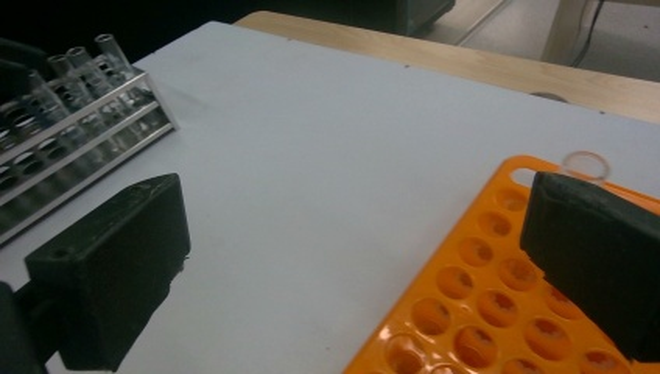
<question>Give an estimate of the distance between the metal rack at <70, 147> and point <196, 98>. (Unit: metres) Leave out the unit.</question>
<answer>0.153</answer>
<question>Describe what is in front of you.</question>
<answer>I'm looking at a pale tabletop with a metal rack of clear glass tubes on the left and an orange tray full of round holes on the right. My dark gripper fingers are visible at both sides of the view. Part of a wooden surface and the floor can be seen in the background.</answer>
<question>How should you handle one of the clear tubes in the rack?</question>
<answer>I should grip it gently and lift it straight out along its length, since it looks like fragile glass.</answer>
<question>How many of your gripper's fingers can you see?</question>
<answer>I can see two of my gripper's fingers.</answer>
